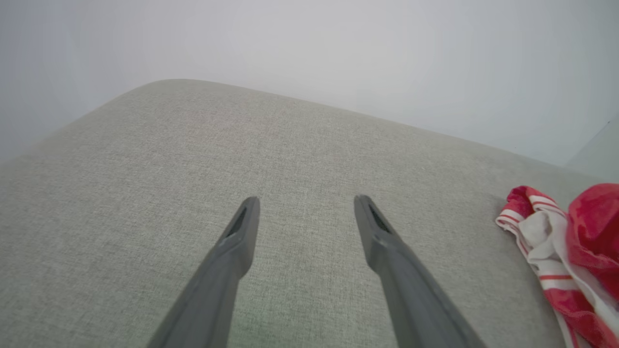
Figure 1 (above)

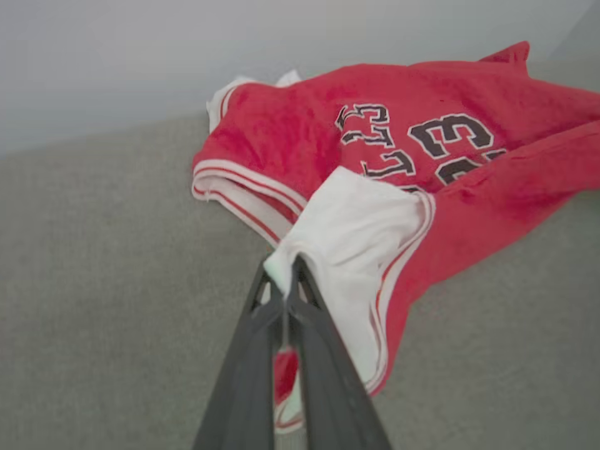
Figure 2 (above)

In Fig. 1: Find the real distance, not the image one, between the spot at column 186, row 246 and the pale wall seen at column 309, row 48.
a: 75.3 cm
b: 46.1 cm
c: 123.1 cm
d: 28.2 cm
b: 46.1 cm
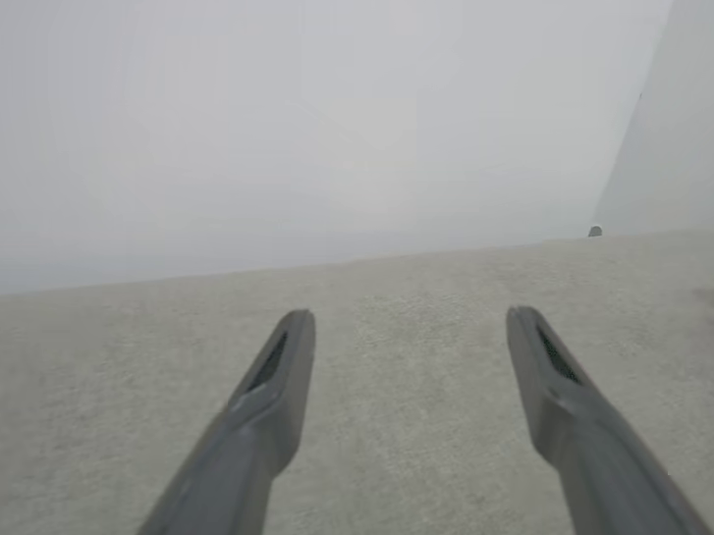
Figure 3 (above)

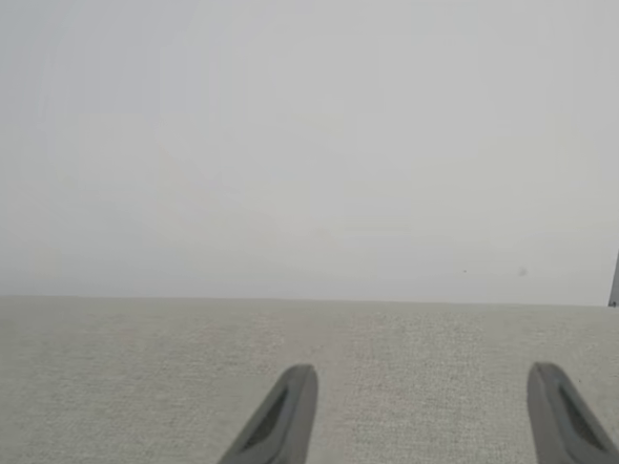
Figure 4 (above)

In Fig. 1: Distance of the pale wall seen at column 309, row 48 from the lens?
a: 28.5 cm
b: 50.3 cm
b: 50.3 cm
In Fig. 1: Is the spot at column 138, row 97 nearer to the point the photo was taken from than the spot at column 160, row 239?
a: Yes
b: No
b: No
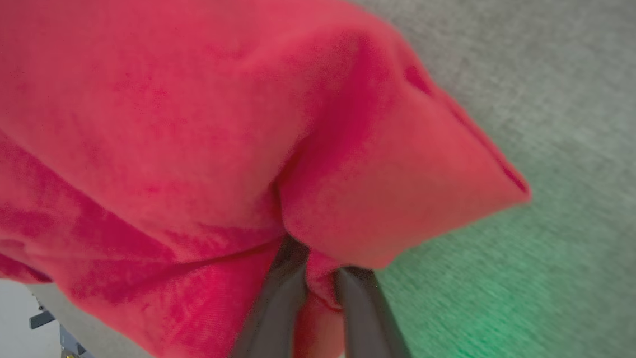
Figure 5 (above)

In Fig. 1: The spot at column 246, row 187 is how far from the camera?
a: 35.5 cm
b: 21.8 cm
b: 21.8 cm
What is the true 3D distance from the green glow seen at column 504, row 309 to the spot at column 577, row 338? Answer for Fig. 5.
2.0 cm.
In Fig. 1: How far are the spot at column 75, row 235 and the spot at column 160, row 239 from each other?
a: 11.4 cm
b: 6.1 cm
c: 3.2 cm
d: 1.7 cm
b: 6.1 cm
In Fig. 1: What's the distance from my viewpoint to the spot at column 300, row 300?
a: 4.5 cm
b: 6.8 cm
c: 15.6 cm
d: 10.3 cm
c: 15.6 cm
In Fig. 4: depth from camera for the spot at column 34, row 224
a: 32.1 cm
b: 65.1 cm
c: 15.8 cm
b: 65.1 cm
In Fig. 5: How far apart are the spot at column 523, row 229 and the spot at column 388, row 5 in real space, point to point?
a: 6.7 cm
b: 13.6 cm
a: 6.7 cm
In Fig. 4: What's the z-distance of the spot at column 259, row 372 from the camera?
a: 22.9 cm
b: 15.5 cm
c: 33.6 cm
c: 33.6 cm
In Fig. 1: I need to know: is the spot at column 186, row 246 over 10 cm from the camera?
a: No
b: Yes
b: Yes
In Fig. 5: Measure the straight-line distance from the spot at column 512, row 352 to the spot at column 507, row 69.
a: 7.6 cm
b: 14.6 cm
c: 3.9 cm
a: 7.6 cm
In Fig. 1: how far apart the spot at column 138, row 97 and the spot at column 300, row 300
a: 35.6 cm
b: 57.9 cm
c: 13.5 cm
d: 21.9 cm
a: 35.6 cm
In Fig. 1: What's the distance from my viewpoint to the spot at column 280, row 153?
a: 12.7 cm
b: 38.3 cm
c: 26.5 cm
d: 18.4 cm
c: 26.5 cm
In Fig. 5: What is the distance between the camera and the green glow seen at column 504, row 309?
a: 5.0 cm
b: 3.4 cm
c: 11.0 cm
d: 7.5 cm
d: 7.5 cm
